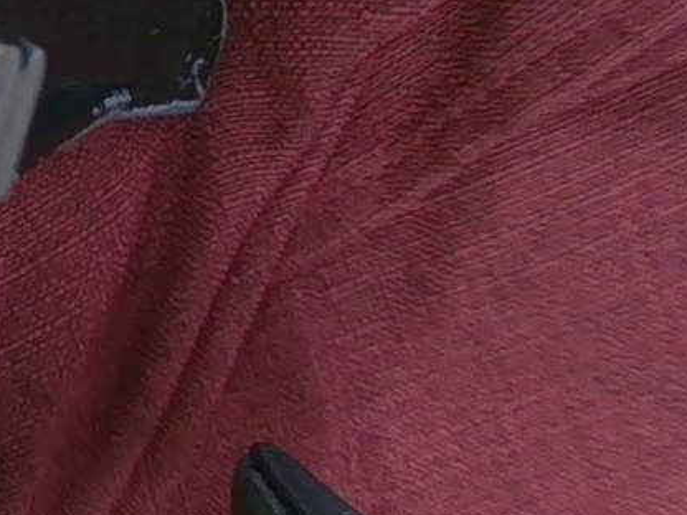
1. Point (x=162, y=467) vs point (x=83, y=20): is the first one nearer the camera? Return a boolean.
False
2. Looking at this photo, what's the depth of point (x=631, y=243)?
Approximately 17.7 centimeters
3. How distant is point (x=162, y=467) from point (x=631, y=243)?
Approximately 7.9 centimeters
4. Say how far point (x=83, y=20) is from point (x=634, y=261).
Approximately 10.1 centimeters
5. Tell me if point (x=568, y=491) is nearer to the camera than 40 centimeters. Return a boolean.
True
6. Compare point (x=76, y=113) with point (x=634, y=261): which one is closer to the camera?
Point (x=76, y=113)
